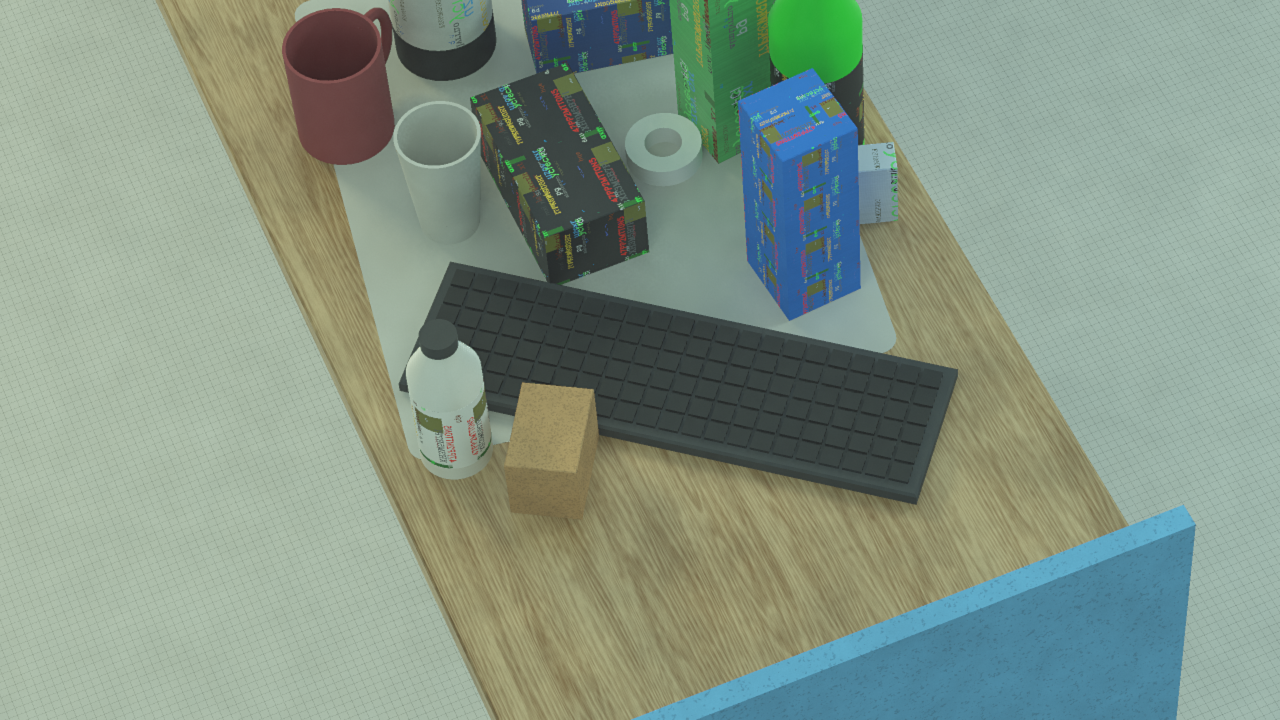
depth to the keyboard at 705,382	10.4 ft
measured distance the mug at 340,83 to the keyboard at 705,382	1.3 ft
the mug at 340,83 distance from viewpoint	10.7 ft
